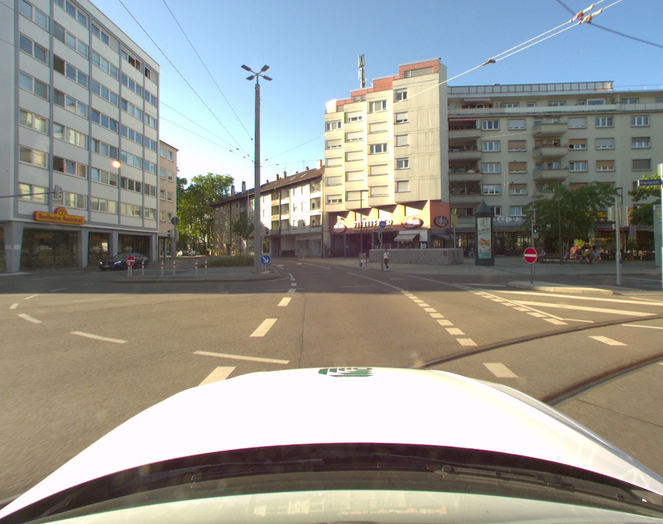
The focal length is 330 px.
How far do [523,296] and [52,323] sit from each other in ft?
40.8

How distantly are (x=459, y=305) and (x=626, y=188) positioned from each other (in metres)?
46.3

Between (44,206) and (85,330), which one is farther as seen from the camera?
(44,206)

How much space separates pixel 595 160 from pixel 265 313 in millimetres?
48892

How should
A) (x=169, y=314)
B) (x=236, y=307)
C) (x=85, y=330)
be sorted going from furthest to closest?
1. (x=236, y=307)
2. (x=169, y=314)
3. (x=85, y=330)

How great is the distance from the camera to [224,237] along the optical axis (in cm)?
8016

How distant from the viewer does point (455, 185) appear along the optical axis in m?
42.2

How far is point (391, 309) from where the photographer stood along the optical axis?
8.61 meters

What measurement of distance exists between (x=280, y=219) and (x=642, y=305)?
5547cm

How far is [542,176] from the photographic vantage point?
128ft

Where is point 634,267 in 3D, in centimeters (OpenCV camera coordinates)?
(2452, 41, 2594)

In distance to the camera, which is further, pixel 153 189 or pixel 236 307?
pixel 153 189

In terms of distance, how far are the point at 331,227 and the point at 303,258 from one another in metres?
6.69

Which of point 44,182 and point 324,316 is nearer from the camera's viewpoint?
point 324,316

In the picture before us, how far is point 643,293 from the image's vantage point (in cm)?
1077

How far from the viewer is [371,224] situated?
1774 inches

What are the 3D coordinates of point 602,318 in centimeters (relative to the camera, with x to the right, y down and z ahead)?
(601, 123, 722)

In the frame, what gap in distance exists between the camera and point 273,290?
1359 cm

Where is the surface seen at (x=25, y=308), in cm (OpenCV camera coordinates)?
(-852, 124, 960)

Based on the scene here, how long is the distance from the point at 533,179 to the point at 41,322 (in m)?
47.4

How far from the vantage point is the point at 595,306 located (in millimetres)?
8701

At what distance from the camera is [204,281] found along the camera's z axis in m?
18.6

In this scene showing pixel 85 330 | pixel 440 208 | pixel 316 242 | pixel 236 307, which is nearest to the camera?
pixel 85 330
